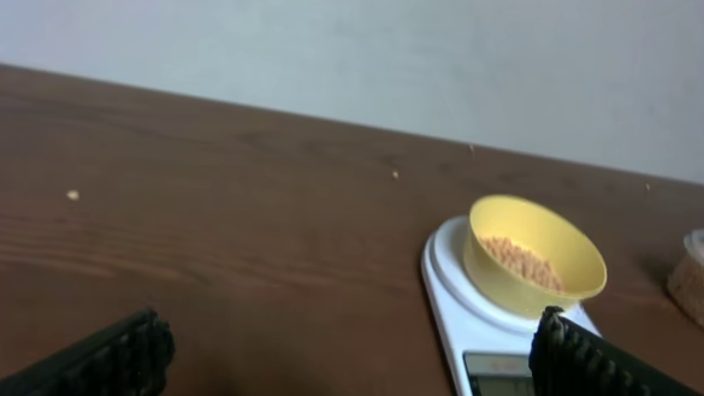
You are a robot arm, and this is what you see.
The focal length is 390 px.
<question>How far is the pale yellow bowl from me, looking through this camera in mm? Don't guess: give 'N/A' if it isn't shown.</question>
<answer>296</answer>
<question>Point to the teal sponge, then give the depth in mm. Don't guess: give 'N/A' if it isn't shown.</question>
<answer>N/A</answer>
